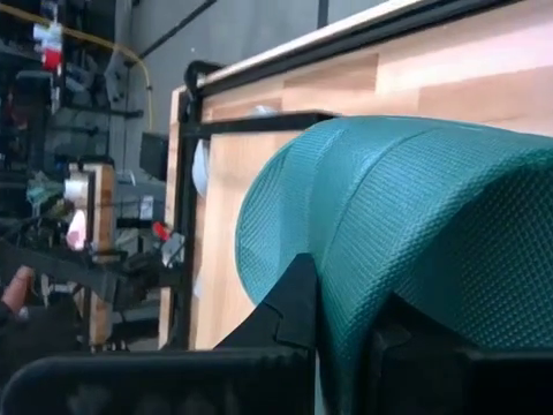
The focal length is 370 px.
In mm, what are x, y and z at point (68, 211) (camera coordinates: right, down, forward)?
(-1078, 20, 1989)

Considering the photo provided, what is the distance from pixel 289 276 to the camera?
0.292 feet

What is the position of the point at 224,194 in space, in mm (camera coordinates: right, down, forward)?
(-48, -12, 347)

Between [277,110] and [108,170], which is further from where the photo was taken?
[108,170]

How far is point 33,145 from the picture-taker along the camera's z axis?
4.259 meters

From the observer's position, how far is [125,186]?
177.6 centimetres

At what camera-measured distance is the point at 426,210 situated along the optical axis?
0.073 m

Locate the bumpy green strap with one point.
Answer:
[447, 219]

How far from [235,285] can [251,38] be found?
225.9cm

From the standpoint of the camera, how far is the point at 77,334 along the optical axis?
1838 mm

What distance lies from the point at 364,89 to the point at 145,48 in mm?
4217

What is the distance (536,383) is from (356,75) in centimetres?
41.4

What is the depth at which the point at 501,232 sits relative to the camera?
0.355 ft

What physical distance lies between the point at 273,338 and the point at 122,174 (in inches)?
79.72

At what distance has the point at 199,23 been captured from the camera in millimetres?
2948

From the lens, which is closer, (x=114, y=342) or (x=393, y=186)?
(x=393, y=186)

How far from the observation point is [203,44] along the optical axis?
2.898 meters

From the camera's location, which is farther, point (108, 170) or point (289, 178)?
point (108, 170)
